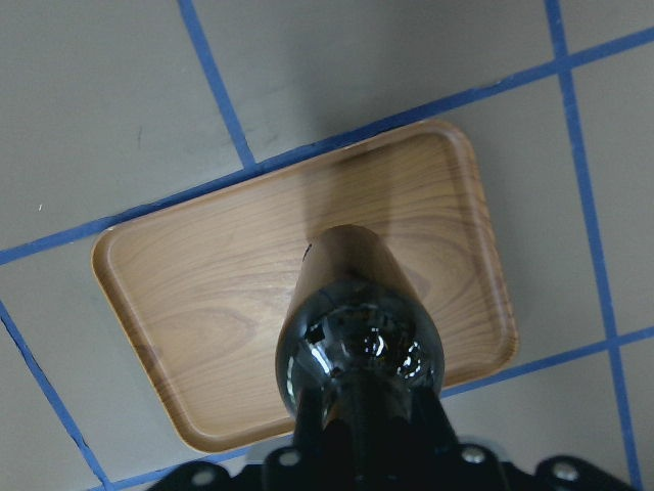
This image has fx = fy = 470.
Need the farther of pixel column 590, row 406 and pixel column 395, row 84 from the camera.
pixel column 590, row 406
What is the depth value of pixel column 482, row 266? Roughly is fine.
~39 cm
Pixel column 618, row 77 — depth? Roughly is fine.
~35 cm
what is distance of pixel column 394, row 153 to the camera
Roughly is fine.
~36 cm
Give me the depth of pixel column 101, row 46. Roughly is fine.
~33 cm
what is distance of pixel column 388, row 32 to the camera
Roughly is fine.
~33 cm
